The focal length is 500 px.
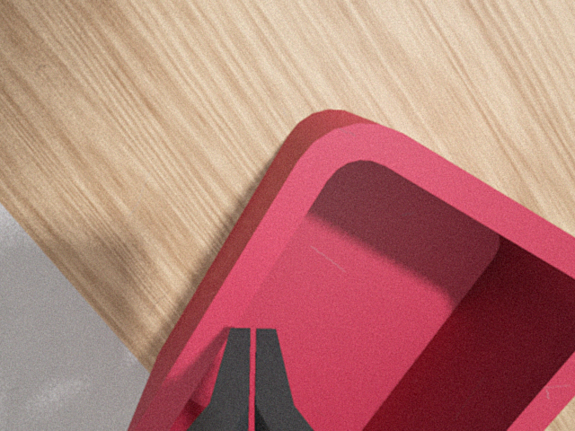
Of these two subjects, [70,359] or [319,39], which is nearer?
[319,39]

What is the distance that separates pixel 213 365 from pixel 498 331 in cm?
8.3

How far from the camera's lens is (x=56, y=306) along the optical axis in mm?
153

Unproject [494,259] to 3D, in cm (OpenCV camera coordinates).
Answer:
(6.0, 1.3, 14.9)

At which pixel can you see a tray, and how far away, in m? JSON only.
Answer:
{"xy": [394, 294], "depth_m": 0.152}

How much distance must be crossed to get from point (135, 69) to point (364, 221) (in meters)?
0.078

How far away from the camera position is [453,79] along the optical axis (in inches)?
5.47

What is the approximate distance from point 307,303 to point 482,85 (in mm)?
79

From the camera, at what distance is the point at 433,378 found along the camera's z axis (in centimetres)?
14.5

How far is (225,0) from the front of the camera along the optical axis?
0.131m

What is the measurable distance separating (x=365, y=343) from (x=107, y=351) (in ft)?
0.272

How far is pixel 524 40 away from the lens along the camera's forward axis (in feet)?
0.449

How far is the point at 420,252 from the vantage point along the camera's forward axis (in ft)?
0.487

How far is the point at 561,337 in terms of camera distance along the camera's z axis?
4.41 inches

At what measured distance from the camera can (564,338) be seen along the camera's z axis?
0.111 metres

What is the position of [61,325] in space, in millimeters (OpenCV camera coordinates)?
(-73, 36, 155)
